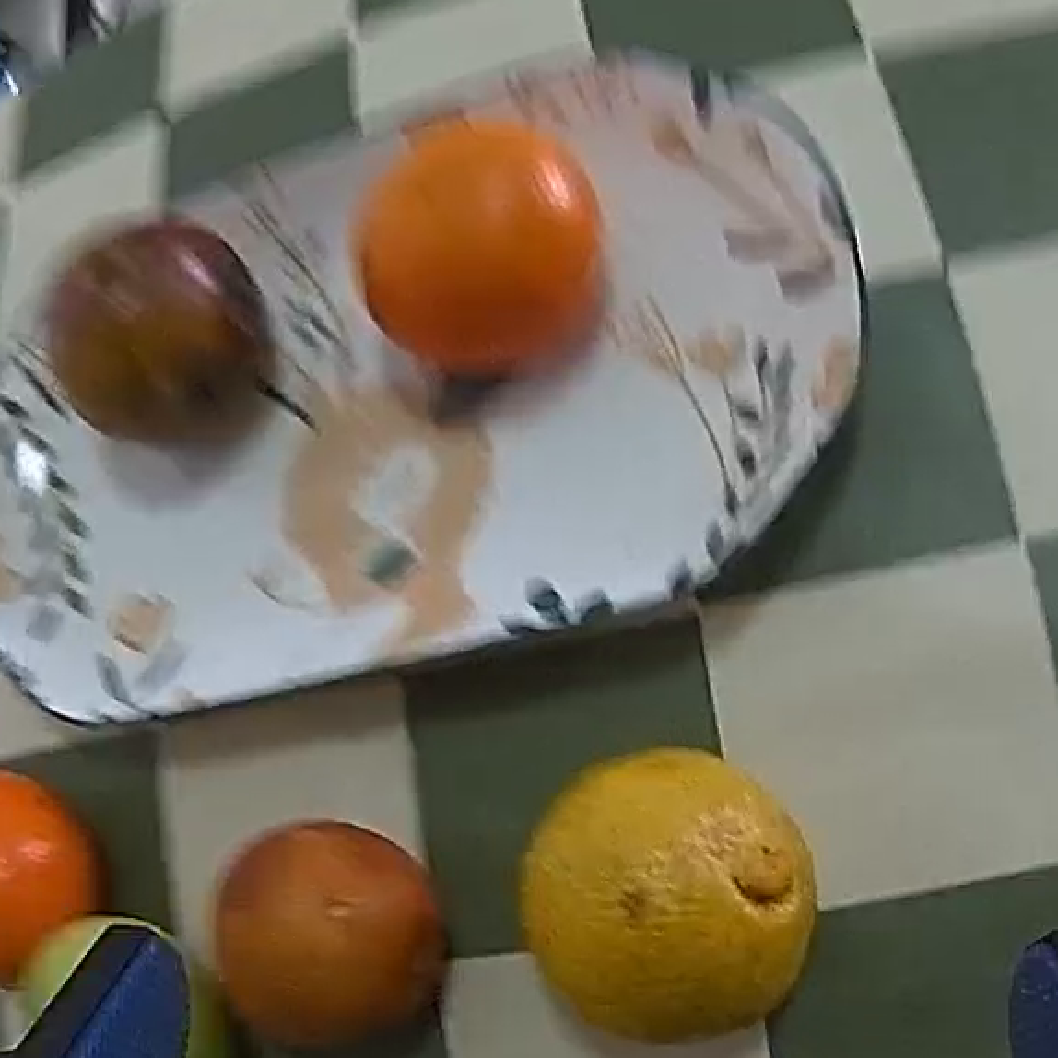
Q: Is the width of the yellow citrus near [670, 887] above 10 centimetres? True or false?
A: false
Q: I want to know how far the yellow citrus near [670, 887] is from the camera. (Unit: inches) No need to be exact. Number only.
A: 8
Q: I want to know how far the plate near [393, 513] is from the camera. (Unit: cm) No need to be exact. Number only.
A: 30
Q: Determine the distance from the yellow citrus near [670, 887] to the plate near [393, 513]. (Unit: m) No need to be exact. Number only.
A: 0.14
